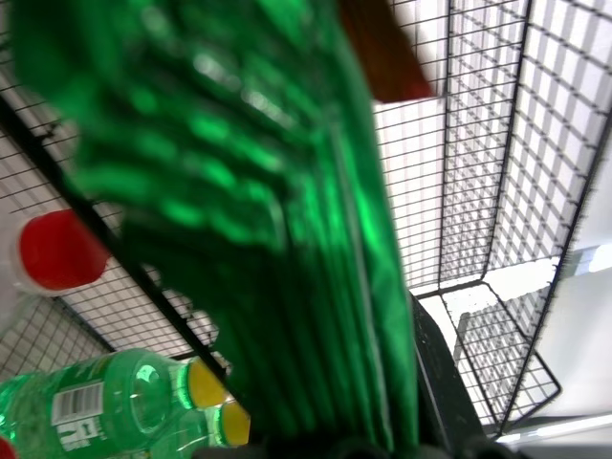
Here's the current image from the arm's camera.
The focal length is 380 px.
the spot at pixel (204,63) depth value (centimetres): 6.1
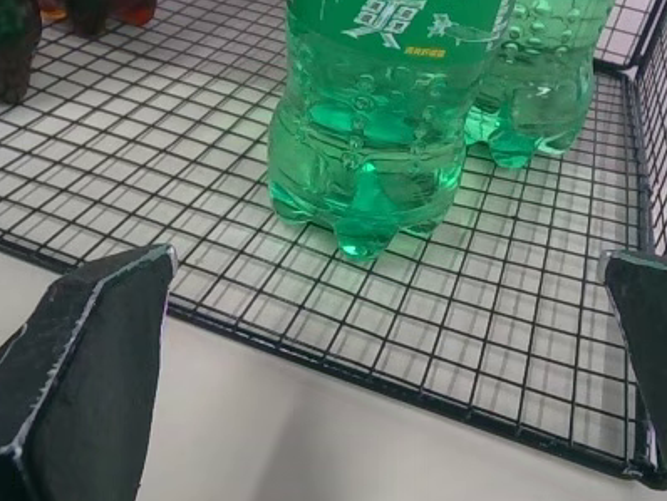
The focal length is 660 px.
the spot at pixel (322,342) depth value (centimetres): 18.3
